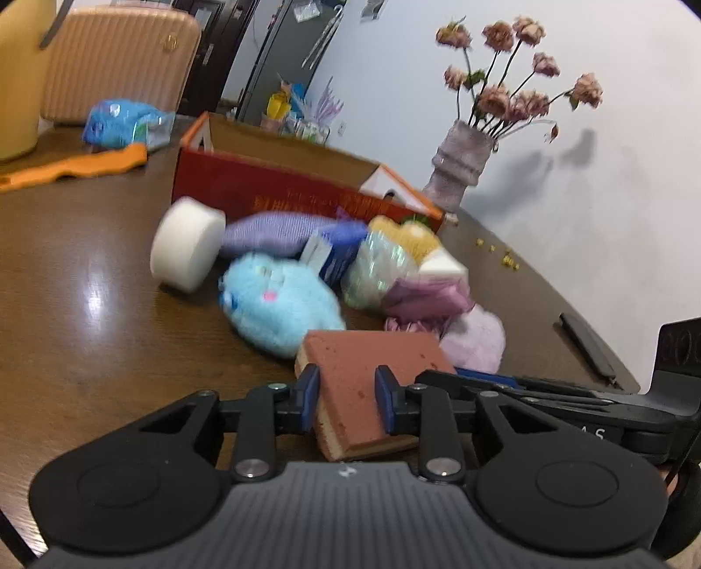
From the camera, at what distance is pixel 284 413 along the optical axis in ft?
0.312

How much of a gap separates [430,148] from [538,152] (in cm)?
53.8

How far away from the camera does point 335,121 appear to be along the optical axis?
80.35 inches

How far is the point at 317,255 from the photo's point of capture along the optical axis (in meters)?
0.257

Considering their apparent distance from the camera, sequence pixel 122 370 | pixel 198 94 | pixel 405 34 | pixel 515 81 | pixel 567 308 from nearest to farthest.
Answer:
pixel 122 370 < pixel 567 308 < pixel 515 81 < pixel 405 34 < pixel 198 94

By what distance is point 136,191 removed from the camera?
29.9 centimetres

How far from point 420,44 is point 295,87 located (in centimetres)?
157.4

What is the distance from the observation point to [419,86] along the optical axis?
1.299m

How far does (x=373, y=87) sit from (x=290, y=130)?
712 mm

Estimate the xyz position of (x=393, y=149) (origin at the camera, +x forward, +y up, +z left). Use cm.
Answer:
(144.4, 67.9, -20.8)

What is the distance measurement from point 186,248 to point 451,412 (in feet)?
0.580

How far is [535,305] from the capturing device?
534mm

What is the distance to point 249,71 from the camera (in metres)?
3.667

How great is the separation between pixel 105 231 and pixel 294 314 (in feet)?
0.646

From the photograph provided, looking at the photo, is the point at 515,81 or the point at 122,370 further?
the point at 515,81

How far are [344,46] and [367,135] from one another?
122.8 cm

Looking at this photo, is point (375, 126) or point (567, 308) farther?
point (375, 126)

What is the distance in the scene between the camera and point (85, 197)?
249 mm

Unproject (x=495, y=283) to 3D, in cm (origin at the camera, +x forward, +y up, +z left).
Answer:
(51.9, 1.4, -24.7)

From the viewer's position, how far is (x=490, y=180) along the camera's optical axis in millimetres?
932

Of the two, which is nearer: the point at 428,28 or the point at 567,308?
the point at 567,308

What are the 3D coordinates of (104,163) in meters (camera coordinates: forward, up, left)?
(0.311, 0.166, 0.318)

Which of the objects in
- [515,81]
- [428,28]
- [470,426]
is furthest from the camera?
[428,28]
